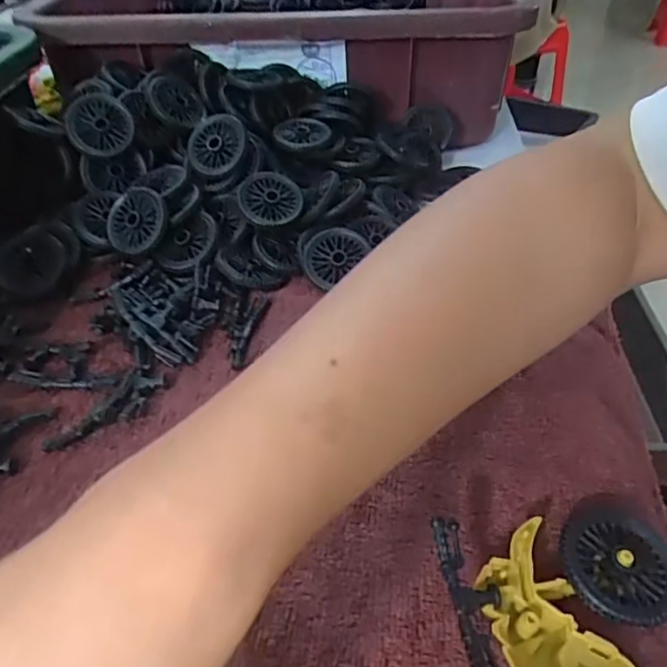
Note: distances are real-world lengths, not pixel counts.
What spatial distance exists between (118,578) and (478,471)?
16.4 cm

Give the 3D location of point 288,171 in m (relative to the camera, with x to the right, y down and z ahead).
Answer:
(-0.028, -0.101, 0.365)

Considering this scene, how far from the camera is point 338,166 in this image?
0.37m

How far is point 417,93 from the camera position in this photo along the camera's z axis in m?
0.45

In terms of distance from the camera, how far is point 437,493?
8.87 inches

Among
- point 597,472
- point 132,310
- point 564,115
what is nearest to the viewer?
point 597,472

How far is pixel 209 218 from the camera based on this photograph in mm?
325

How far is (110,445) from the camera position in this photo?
246mm

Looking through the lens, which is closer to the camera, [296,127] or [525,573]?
[525,573]

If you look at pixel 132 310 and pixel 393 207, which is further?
pixel 393 207

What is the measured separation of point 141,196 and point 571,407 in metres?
0.24

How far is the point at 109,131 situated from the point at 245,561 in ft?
1.01

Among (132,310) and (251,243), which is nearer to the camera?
(132,310)

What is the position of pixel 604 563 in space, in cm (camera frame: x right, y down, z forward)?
(9.1, 7.7, 19.5)

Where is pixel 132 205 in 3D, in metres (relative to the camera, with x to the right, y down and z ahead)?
(-0.110, -0.070, 0.321)

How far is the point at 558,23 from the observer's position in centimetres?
183.8

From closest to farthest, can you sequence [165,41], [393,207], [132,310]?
[132,310] → [393,207] → [165,41]

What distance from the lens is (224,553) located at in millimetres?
104

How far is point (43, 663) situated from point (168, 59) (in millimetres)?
401

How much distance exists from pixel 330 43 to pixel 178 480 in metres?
0.37

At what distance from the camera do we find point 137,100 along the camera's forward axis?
1.200 feet

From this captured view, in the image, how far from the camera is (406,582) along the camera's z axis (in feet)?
0.66

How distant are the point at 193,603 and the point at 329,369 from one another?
0.06 m
